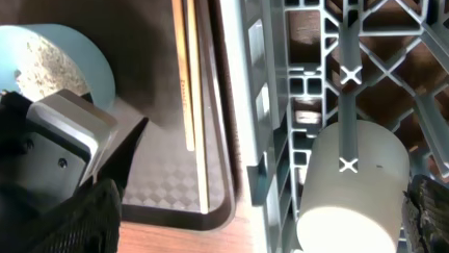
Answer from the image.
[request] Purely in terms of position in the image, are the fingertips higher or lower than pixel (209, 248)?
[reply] Higher.
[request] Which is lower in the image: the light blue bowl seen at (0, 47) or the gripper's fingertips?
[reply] The gripper's fingertips.
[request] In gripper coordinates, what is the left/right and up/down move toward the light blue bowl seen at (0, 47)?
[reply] Left by 22.6 cm; down by 2.2 cm.
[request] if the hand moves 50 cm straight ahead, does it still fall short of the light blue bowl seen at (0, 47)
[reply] No.
